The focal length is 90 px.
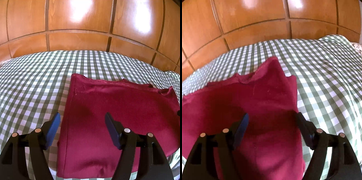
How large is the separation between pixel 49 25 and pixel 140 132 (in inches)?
23.56

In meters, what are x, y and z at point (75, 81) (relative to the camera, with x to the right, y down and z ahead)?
(-0.039, -0.023, 0.225)

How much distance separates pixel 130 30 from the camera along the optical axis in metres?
0.39

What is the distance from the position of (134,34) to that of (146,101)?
0.44m

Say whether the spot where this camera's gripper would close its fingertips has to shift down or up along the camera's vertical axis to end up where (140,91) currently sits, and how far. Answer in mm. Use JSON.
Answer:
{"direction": "up", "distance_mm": 37}

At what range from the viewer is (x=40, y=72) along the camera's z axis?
0.29 meters

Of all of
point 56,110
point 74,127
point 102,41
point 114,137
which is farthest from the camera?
point 102,41

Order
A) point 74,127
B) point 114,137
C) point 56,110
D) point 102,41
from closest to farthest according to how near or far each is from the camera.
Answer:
point 114,137, point 74,127, point 56,110, point 102,41

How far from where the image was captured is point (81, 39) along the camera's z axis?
43.4 centimetres

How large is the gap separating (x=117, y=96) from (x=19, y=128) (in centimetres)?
25.2

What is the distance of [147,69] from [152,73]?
4.3 centimetres

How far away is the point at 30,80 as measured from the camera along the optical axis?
0.806 ft

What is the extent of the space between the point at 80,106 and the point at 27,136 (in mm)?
121

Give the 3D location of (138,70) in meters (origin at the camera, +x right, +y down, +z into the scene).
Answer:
(0.263, -0.105, 0.399)

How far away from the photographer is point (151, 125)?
161 mm

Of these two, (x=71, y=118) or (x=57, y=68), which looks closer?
(x=71, y=118)

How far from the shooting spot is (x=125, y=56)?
48.7 centimetres

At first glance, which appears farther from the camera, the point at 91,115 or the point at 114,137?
the point at 91,115

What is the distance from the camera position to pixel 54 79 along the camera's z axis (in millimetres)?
259

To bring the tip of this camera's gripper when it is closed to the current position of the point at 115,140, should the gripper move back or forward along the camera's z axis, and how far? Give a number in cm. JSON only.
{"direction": "back", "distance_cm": 5.4}

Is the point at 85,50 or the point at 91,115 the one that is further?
the point at 85,50

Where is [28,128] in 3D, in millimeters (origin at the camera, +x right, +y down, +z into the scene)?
(-132, 83, 135)

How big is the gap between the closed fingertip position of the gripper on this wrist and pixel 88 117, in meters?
0.03

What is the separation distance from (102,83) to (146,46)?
1.696 feet

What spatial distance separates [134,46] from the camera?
0.46 m

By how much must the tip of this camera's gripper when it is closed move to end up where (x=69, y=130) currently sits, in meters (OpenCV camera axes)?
(-0.023, 0.028, 0.002)

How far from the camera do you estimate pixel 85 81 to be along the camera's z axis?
22.9cm
